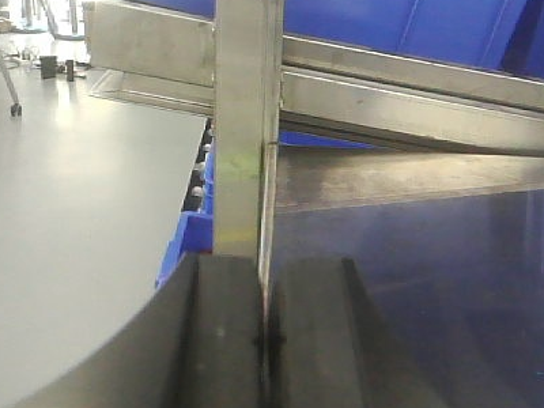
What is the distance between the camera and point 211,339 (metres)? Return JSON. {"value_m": 0.095}
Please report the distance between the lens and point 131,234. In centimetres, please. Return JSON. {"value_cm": 180.9}
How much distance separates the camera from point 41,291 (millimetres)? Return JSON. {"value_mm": 1525}
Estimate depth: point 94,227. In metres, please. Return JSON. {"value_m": 1.832}
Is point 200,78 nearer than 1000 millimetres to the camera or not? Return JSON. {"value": true}
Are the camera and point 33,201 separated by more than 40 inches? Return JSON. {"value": true}
